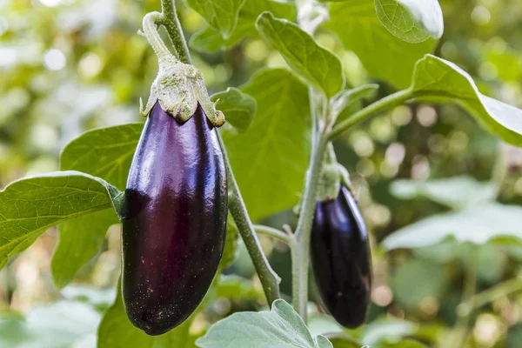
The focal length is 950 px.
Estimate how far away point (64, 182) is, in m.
0.670
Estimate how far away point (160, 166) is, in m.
0.648
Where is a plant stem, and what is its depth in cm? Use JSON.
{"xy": [306, 217], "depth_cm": 83.2}
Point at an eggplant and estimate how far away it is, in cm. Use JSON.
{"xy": [172, 219], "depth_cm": 64.3}
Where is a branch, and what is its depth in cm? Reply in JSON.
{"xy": [250, 235], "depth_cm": 73.7}
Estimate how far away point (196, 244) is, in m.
0.648
